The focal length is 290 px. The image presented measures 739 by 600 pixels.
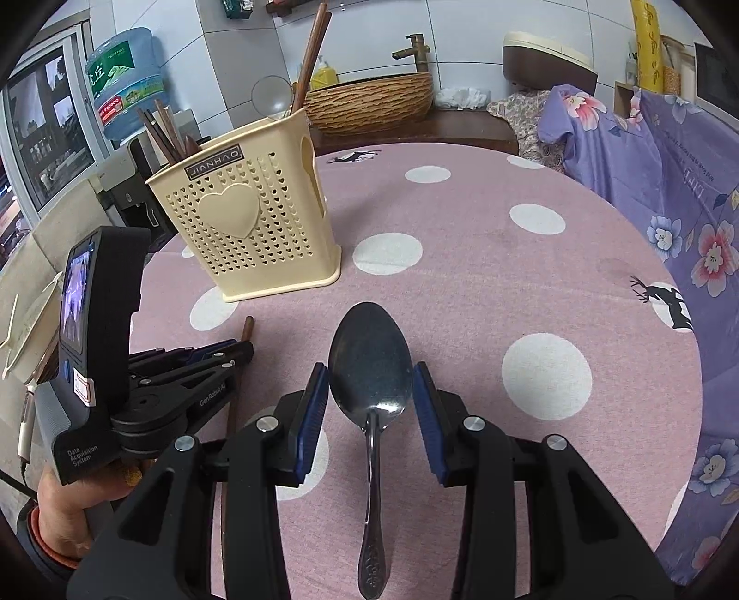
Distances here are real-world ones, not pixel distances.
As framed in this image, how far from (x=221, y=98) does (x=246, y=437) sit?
945mm

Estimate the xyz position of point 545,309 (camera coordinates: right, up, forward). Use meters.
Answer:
(0.141, -0.009, 0.197)

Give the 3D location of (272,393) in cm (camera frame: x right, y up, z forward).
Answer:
(-7.2, -7.0, 19.3)

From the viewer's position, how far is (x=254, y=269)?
24.8 centimetres

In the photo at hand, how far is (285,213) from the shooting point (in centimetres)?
21.0

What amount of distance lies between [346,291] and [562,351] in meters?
0.187

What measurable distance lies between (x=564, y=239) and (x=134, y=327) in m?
0.538

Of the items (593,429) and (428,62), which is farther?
(428,62)

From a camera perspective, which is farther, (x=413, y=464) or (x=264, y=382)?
(x=264, y=382)

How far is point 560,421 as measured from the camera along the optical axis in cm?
13.7

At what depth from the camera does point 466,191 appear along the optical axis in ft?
1.126

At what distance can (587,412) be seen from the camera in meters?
0.133

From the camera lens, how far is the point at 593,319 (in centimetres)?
17.8

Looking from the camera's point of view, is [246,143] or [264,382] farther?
[264,382]

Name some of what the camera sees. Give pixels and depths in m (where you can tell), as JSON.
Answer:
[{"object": "purple floral cloth", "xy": [670, 208]}, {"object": "woven basin", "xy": [370, 102], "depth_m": 0.552}, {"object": "metal spoon", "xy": [370, 351], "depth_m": 0.133}, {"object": "holder", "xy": [250, 231], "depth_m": 0.215}, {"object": "water bottle", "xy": [125, 79]}, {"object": "chopstick", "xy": [248, 326], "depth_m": 0.240}]

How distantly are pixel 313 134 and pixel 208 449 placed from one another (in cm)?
90.1

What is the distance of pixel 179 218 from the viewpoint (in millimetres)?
198

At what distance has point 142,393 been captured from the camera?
0.315 ft
